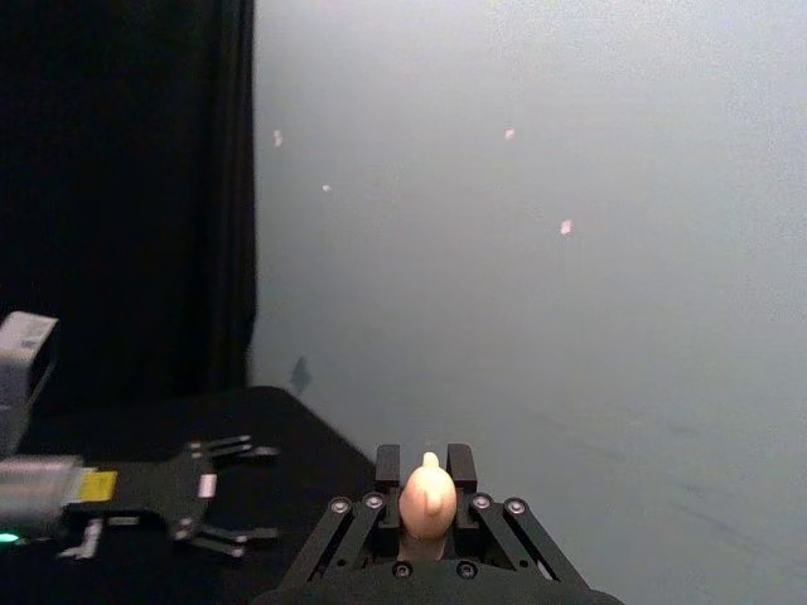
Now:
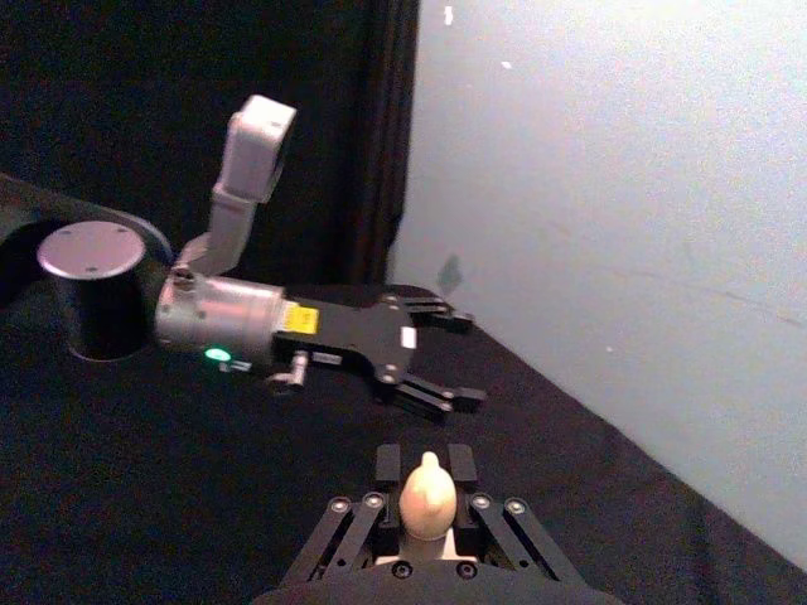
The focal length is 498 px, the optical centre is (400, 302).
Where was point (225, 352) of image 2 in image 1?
[12, 534]
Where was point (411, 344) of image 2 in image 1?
[209, 493]
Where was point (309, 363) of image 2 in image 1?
[104, 529]
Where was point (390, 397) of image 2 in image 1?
[186, 551]
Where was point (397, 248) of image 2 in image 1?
[255, 345]
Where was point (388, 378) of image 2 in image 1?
[182, 534]
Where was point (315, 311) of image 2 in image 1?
[113, 474]
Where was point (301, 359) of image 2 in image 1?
[94, 529]
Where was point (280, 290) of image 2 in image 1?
[73, 460]
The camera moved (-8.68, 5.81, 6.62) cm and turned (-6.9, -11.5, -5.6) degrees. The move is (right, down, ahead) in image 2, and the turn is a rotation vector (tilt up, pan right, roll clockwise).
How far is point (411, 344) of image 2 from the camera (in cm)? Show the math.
In image 1: (209, 493)
Lens distortion: small
Corrected for the turn = (209, 493) rotated by (6.9, 11.5, 5.6) degrees = (308, 406)
Disparity in x = 308 - 411 = -103 px
Pixels from centre = 308 - 400 = -92 px
Depth = (focal length * move right - pixels from centre * move ahead) / disparity = (498 * (-8.68) - (-92) * 6.62) / (-103) = (-4322.64 - (-609.04)) / (-103) = -3713.6 / (-103) = 36.1 cm
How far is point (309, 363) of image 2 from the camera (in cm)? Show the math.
In image 1: (104, 529)
Lens distortion: small
Corrected for the turn = (104, 529) rotated by (6.9, 11.5, 5.6) degrees = (220, 422)
Disparity in x = 220 - 309 = -89 px
Pixels from centre = 220 - 400 = -180 px
Depth = (focal length * move right - pixels from centre * move ahead) / disparity = (498 * (-8.68) - (-180) * 6.62) / (-89) = (-4322.64 - (-1191.6)) / (-89) = -3131.04 / (-89) = 35.2 cm
